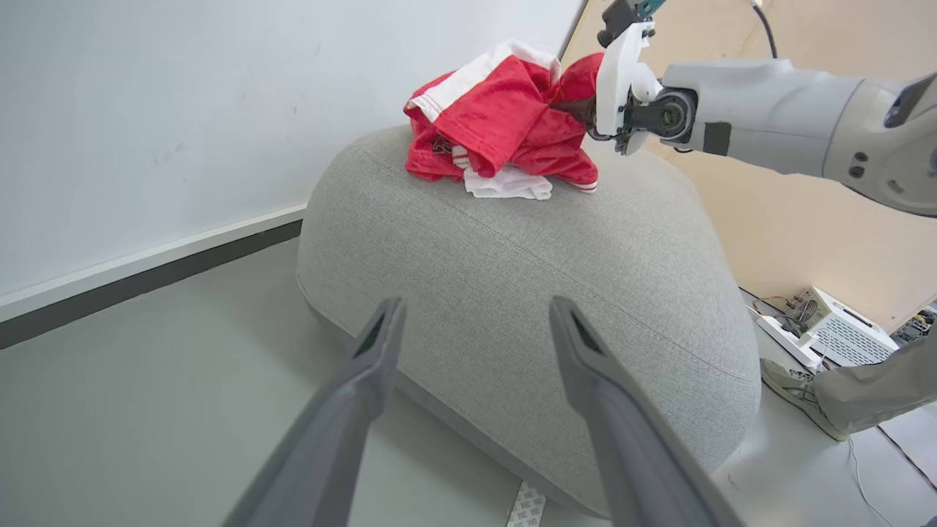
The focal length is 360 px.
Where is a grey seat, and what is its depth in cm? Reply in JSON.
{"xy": [528, 277], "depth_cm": 34.5}
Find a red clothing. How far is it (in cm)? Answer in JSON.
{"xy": [504, 121], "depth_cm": 35.6}
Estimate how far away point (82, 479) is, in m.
0.321
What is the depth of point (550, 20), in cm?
123.3
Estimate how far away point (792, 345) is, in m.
1.178
